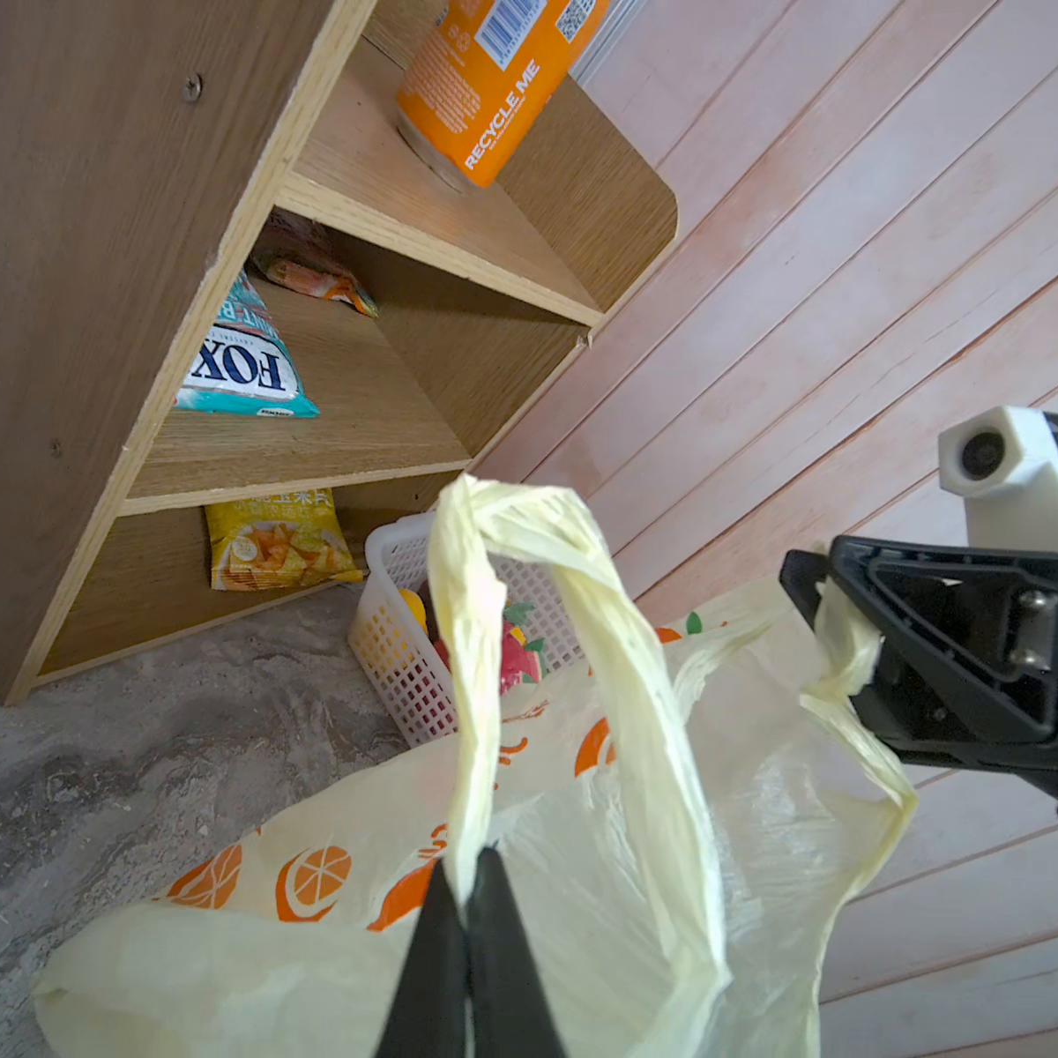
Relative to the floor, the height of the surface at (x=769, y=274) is 42.1 centimetres.
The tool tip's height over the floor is 30.8 centimetres.
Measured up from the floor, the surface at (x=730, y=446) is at 30.1 centimetres.
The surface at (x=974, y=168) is 56.8 centimetres above the floor.
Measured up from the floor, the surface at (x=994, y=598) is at 38.7 centimetres.
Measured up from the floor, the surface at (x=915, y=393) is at 44.2 centimetres.
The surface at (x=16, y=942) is 0.0 centimetres above the floor.
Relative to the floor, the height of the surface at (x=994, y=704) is 36.7 centimetres.
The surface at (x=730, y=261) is 40.5 centimetres above the floor.
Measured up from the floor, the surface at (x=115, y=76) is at 29.9 centimetres.
